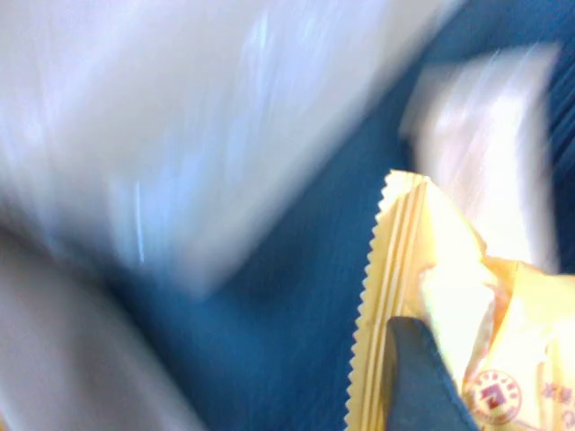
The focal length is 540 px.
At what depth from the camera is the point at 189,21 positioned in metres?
0.247

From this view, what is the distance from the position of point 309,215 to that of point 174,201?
0.055 metres

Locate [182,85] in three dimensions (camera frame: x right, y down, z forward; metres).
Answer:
(-0.044, -0.062, 0.238)

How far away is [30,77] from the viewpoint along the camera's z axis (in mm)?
245

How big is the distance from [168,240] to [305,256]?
55 mm

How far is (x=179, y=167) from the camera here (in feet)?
0.743

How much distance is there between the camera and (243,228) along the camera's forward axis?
219 millimetres

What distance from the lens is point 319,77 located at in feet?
0.765

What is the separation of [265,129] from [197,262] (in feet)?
0.204

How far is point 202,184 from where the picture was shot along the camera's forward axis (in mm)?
224

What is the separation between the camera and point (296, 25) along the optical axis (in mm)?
242

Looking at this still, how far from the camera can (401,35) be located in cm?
23.6

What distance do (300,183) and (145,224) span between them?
0.213ft

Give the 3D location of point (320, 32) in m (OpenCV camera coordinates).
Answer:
(0.016, -0.085, 0.240)
